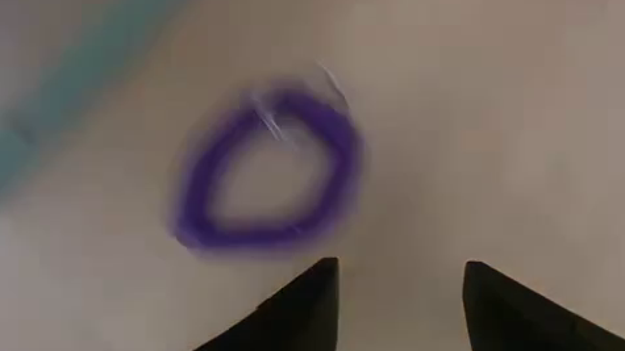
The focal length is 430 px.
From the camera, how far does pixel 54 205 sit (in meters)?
0.125

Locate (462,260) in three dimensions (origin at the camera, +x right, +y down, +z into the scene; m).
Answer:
(0.043, 0.025, 0.118)

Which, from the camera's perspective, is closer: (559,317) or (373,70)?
(559,317)

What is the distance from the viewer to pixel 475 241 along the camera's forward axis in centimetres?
11.8

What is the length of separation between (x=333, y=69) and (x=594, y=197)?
0.086m

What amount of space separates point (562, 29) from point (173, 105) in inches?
4.62

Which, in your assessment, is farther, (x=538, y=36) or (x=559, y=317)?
(x=538, y=36)

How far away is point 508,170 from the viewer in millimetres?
120

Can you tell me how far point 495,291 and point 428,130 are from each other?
0.055 meters

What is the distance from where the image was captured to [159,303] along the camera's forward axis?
0.396 ft

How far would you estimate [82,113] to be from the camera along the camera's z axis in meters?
0.128

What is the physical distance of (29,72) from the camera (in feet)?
0.425

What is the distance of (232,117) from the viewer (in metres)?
0.125

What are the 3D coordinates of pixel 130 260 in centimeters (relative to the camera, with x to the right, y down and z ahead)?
(-5.0, 2.4, 12.2)

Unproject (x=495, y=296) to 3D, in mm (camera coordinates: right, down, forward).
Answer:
(37, 24, 80)

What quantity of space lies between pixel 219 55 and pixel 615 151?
121mm

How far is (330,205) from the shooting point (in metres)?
0.121

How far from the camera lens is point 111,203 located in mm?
124

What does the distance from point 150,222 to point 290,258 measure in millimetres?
40
